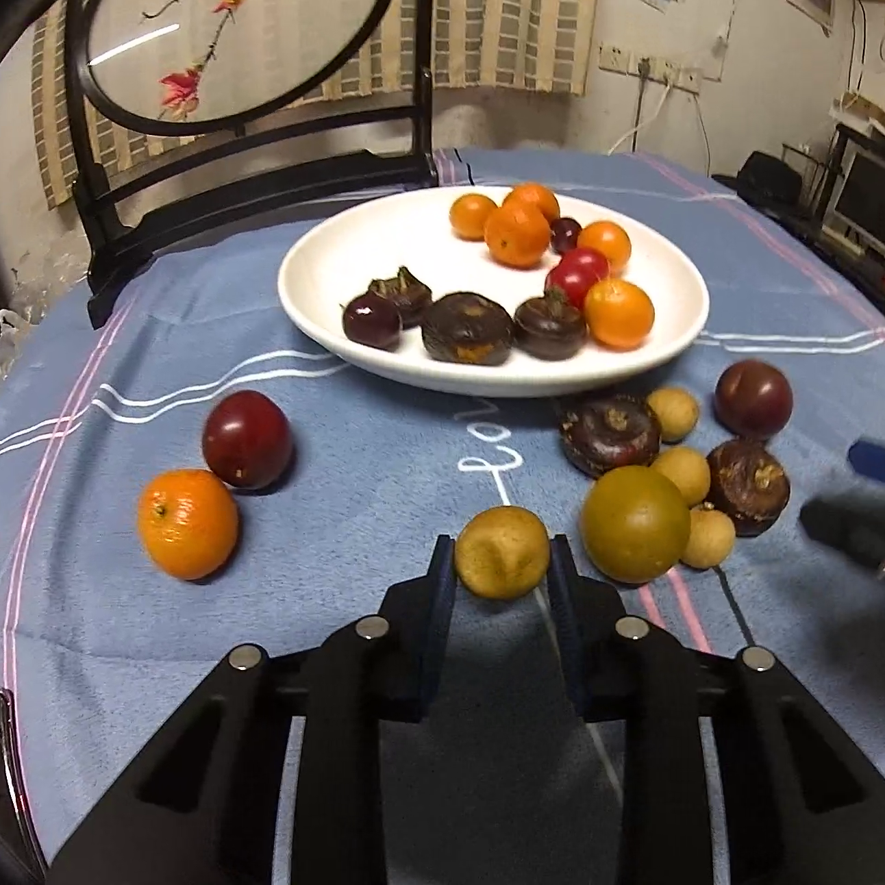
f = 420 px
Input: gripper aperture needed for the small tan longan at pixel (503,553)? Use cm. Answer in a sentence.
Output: The small tan longan at pixel (503,553) has a width of 2.6 cm.
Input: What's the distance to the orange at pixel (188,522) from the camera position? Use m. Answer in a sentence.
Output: The estimated depth of the orange at pixel (188,522) from the camera is 0.114 m.
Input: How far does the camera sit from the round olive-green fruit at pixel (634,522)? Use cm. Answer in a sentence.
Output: In camera coordinates, the round olive-green fruit at pixel (634,522) has a depth of 12.3 cm.
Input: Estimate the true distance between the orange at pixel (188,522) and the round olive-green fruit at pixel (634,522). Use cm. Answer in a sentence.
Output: Taking depth into account, the orange at pixel (188,522) and the round olive-green fruit at pixel (634,522) are 14.9 cm apart.
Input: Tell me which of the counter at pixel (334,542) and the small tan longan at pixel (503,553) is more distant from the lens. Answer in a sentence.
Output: Seen from the camera, of the counter at pixel (334,542) and the small tan longan at pixel (503,553) the further one is the counter.
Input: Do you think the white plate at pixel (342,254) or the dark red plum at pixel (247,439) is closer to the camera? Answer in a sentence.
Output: Comparing the white plate at pixel (342,254) with the dark red plum at pixel (247,439), the nearer to the camera is the dark red plum.
